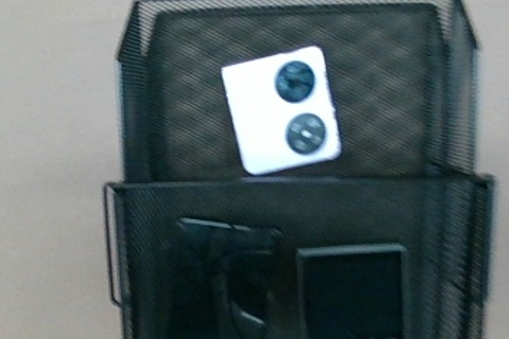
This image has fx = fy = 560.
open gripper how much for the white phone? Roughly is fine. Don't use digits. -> eight centimetres
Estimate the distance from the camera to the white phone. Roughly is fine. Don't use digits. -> forty-two centimetres
